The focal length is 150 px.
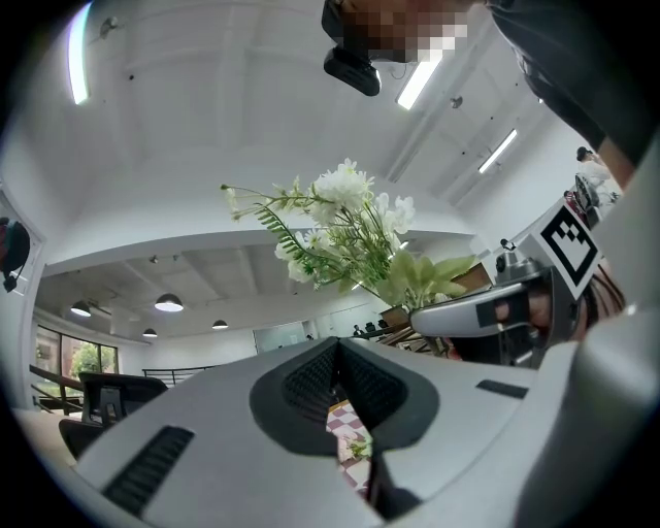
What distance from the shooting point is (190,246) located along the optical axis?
0.985 m

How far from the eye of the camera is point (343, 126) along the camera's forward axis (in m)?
1.793

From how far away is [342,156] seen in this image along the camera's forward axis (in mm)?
2199

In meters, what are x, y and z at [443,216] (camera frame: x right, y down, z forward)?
(2.718, -1.139, 3.196)

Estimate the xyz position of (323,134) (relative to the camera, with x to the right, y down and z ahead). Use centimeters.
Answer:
(-11.4, -182.3, 183.1)

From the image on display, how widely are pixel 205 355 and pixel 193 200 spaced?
509.9cm

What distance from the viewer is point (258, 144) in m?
1.646

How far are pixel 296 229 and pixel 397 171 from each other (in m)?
2.583

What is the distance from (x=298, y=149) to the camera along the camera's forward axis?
1.899m

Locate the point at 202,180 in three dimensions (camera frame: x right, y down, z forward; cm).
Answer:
(-140.0, -89.6, 128.8)

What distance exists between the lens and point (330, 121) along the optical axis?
1.684 meters

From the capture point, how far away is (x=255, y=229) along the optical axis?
3.951ft

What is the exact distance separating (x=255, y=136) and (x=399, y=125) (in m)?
2.192

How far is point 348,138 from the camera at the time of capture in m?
1.974

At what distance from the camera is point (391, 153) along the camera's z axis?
235.0 centimetres
